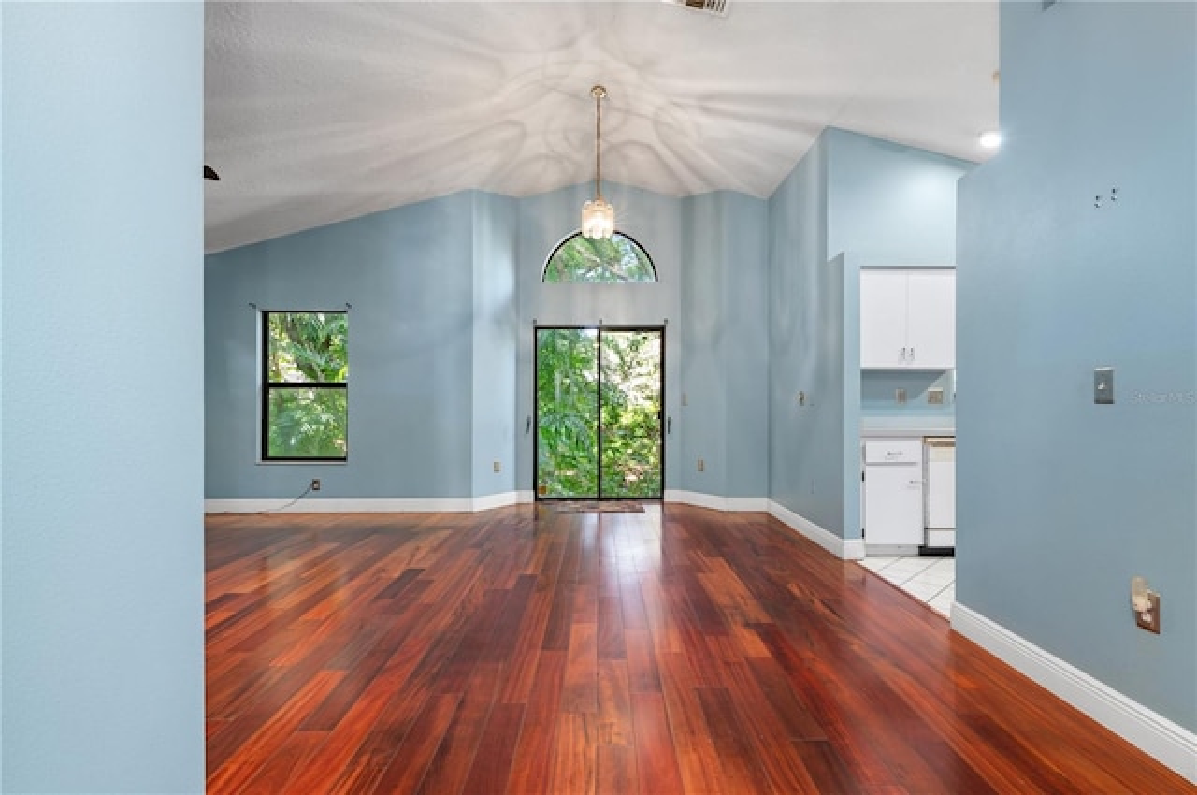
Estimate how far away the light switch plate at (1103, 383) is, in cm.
187.2
